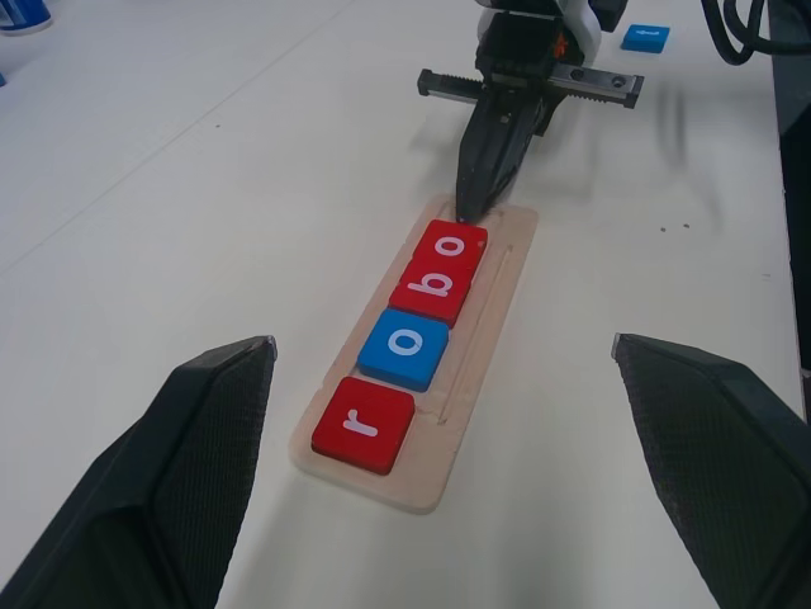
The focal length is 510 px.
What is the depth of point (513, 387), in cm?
19.9
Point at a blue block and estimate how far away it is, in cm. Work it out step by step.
Pixel: (646, 37)
Edges: (623, 36), (666, 40)
Apparent size = sqrt((666 - 623)**2 + (40 - 36)**2) = 43 px
Physical size ~ 3.2 cm
Depth = focal length * physical size / apparent size = 510 * 3.2 / 43 = 38.0 cm
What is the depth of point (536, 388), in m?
0.20
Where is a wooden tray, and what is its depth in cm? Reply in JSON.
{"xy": [488, 333], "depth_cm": 21.5}
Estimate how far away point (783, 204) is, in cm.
26.1
